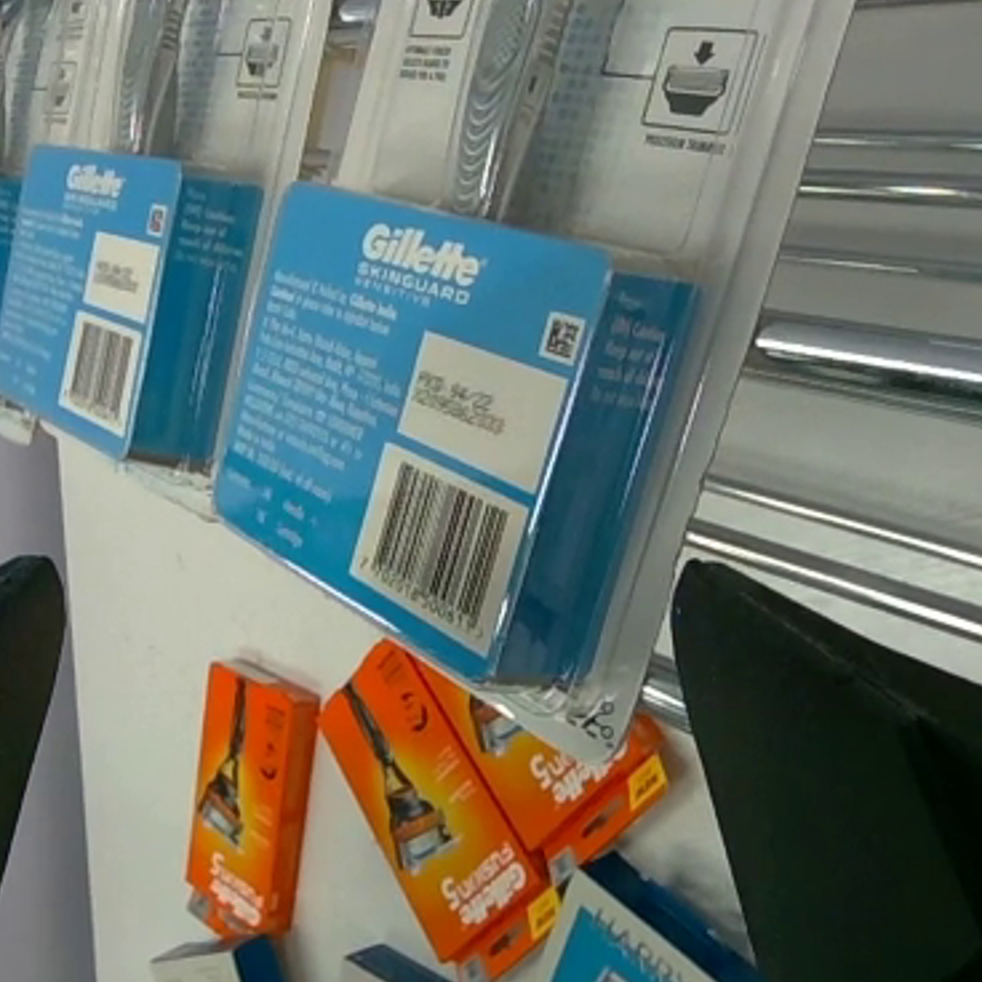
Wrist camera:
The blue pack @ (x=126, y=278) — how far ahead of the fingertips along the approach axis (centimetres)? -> Looks like 11.1 cm.
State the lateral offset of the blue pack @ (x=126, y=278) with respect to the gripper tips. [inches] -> My estimate is 2.2 in left.
